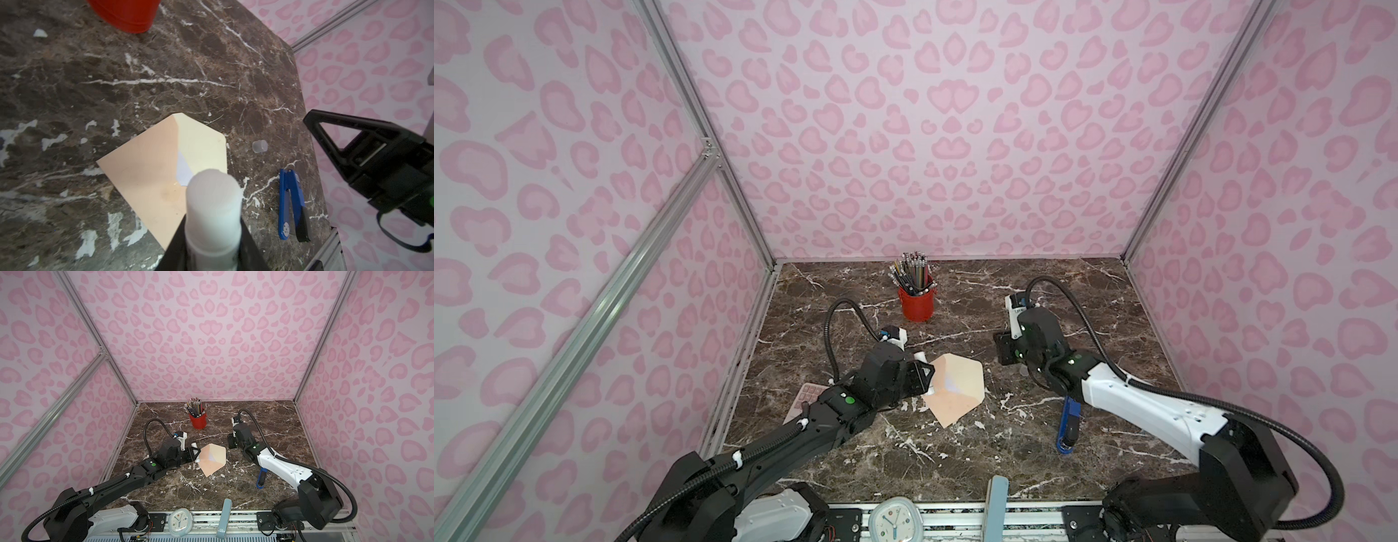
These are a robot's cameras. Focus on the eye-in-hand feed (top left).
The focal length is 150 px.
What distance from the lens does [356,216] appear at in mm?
539

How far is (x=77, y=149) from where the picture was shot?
162 mm

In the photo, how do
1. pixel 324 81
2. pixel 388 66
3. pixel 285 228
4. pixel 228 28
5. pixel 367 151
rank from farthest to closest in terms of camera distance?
pixel 324 81
pixel 388 66
pixel 228 28
pixel 285 228
pixel 367 151

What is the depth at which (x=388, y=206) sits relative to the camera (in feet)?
0.442

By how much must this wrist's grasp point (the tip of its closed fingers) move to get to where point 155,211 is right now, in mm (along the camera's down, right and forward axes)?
(41, -71, 102)

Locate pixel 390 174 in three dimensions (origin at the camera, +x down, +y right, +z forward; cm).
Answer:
(3.4, 16.5, 13.9)

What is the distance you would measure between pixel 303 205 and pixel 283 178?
70mm

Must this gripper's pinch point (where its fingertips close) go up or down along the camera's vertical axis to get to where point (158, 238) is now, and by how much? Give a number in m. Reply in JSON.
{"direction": "down", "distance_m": 0.072}

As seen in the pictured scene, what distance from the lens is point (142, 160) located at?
199mm

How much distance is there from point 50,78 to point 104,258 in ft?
0.612

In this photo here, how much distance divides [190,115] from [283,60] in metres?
0.500

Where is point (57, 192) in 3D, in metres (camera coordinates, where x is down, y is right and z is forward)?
(0.052, -0.149, 0.147)

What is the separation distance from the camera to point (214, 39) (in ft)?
1.128

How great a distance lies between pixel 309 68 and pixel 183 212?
0.758m

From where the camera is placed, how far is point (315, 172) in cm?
55.8

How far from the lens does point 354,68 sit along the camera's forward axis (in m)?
0.557

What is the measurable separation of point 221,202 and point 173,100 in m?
0.216

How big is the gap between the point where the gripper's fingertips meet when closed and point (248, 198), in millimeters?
239

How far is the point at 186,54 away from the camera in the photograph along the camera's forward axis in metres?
0.284

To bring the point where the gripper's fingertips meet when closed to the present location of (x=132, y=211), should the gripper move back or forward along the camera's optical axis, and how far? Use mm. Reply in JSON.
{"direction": "forward", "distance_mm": 88}

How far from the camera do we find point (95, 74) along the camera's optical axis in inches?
7.34

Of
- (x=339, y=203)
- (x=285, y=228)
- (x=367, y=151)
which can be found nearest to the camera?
(x=367, y=151)

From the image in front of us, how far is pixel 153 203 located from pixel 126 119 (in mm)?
107

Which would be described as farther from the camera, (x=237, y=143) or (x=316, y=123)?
(x=237, y=143)

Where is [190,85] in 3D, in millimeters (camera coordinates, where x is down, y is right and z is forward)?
(-83, -38, 274)

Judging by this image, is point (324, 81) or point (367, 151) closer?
point (367, 151)

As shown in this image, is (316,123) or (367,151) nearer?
(367,151)
